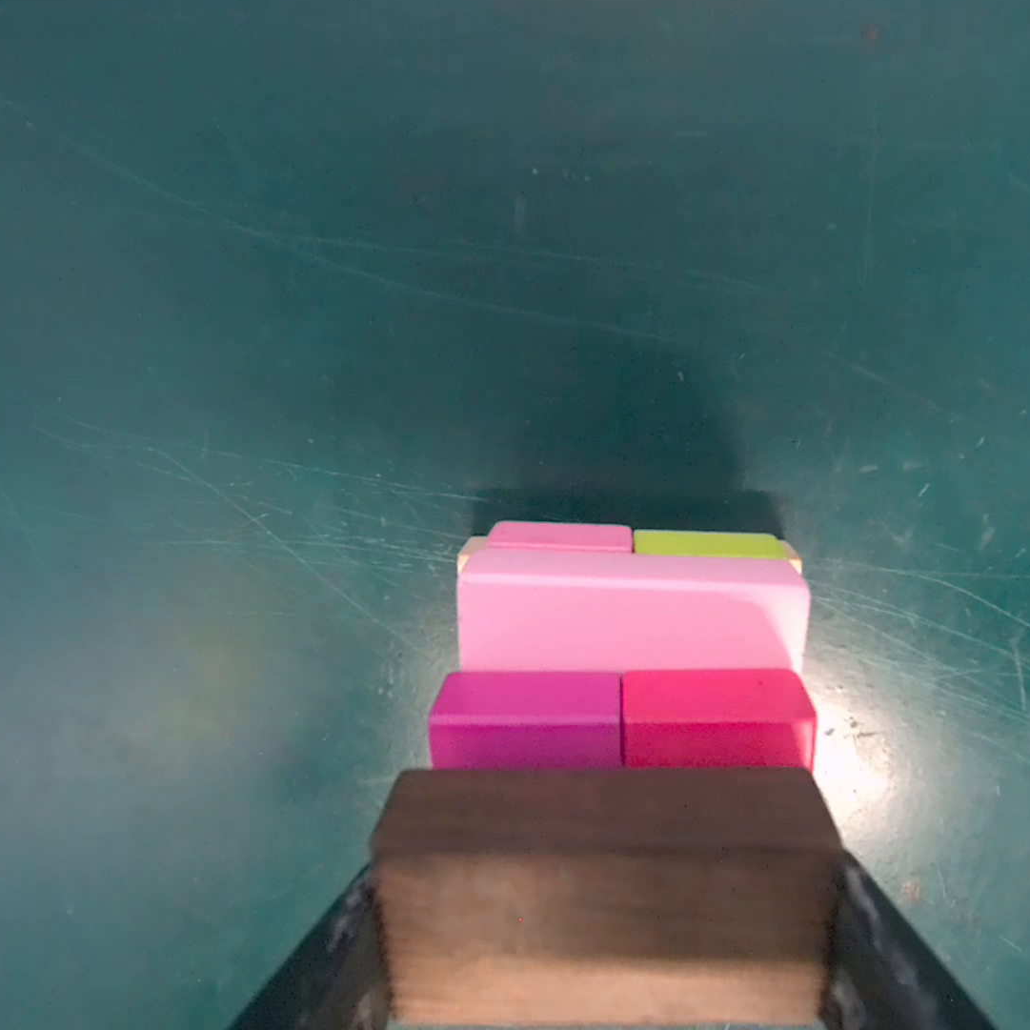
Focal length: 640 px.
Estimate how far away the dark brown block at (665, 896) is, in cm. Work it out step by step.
Physical size ≈ 6.0 cm
Endpoints: (377, 896), (835, 896)
Size in the image = 835 - 377 = 458 px
Distance = focal length × physical size / size in the image = 640 × 6.0 / 458 = 8.4 cm
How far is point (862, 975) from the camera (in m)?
0.074
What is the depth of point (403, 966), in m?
0.087
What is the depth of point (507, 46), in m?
0.129
